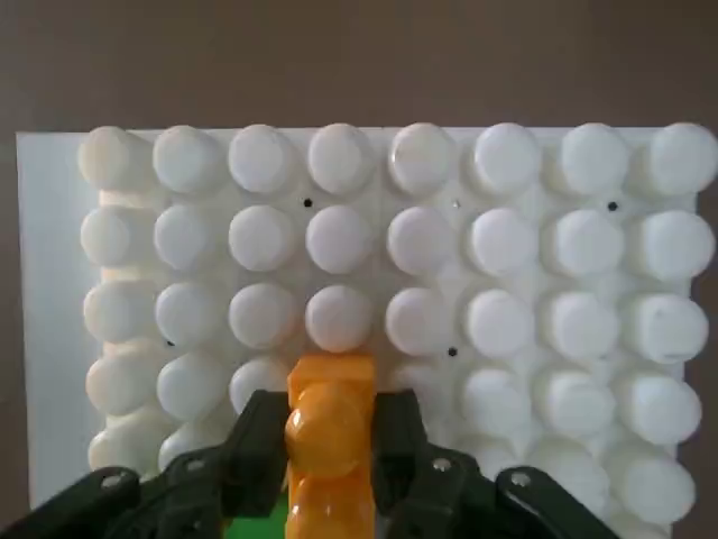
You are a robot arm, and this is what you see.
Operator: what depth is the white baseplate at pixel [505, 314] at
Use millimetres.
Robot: 166 millimetres
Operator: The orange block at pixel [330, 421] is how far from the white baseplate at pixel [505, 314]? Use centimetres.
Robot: 8.4 centimetres
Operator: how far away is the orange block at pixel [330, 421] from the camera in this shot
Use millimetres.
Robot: 118 millimetres
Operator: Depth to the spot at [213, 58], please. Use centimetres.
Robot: 20.0 centimetres
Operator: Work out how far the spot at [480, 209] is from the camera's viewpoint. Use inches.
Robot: 6.7 inches
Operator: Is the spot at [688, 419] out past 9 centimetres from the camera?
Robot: yes
